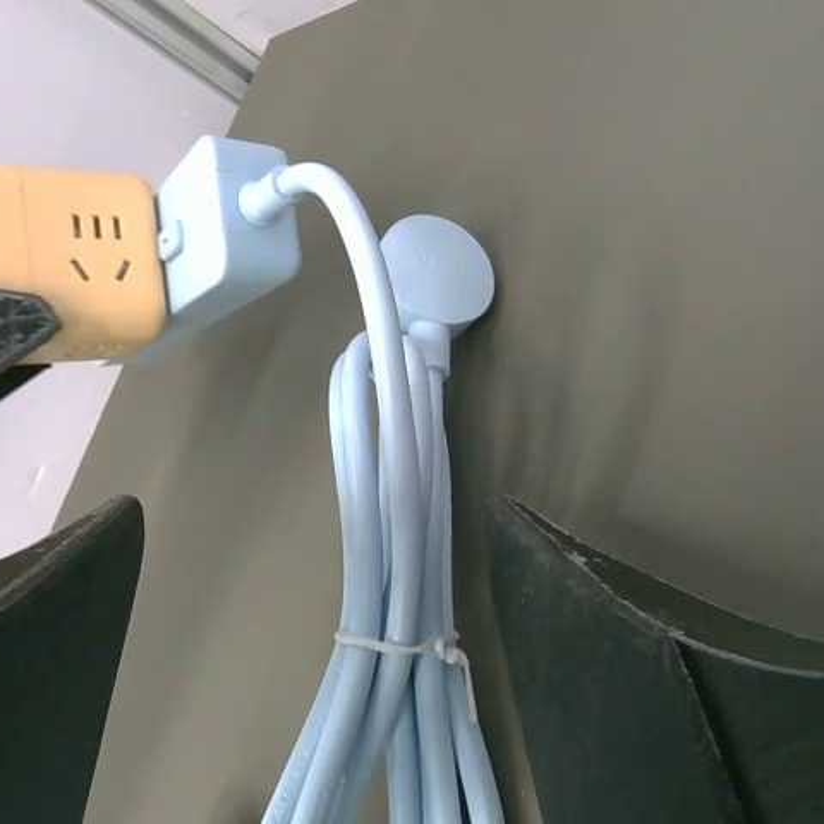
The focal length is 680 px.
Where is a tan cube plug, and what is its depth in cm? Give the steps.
Position in the image: (64, 236)
Edges: (58, 168), (66, 359)
Size in the image = √((66 - 58)² + (359 - 168)²) = 191 px
Real size ≈ 5.9 cm
Depth = focal length · real size / size in the image = 680 · 5.9 / 191 = 21.0 cm
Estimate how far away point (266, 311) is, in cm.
31.0
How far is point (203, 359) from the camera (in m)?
0.347
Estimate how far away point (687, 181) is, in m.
0.160
